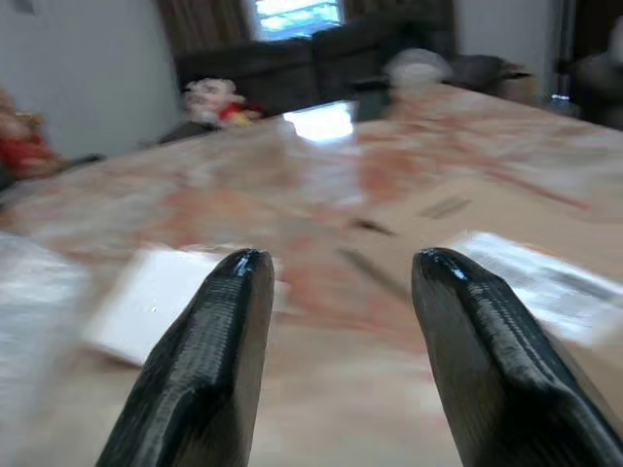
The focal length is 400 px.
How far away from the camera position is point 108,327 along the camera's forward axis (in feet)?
0.872

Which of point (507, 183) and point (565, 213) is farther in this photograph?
point (507, 183)

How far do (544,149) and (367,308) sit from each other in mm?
305

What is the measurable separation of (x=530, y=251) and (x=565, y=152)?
0.710 feet

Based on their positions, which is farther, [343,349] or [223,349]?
[343,349]

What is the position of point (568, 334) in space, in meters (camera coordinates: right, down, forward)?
(0.120, 0.048, 0.187)

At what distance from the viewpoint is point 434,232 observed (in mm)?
291

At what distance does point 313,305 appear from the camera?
0.259 meters

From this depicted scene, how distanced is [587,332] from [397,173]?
27.7cm

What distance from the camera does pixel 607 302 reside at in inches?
7.82

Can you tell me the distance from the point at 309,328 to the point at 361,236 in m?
0.095

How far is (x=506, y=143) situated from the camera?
45.5cm

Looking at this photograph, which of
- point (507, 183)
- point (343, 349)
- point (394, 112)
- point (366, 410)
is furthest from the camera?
point (394, 112)

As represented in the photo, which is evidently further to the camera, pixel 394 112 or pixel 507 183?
pixel 394 112

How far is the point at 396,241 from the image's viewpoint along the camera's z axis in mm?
291

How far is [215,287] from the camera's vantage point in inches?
2.89

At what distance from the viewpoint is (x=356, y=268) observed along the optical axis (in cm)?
28.5

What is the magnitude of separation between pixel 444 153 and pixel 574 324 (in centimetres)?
30.9

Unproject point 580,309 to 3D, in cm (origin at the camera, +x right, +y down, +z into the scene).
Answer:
(13.3, 3.8, 19.8)

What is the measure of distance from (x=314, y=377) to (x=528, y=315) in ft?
0.520

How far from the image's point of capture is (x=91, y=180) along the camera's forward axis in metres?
0.787

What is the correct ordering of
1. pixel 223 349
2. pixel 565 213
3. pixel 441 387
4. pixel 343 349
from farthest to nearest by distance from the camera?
pixel 565 213 > pixel 343 349 > pixel 441 387 > pixel 223 349

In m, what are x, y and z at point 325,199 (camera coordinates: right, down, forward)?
(0.011, -0.034, 0.408)
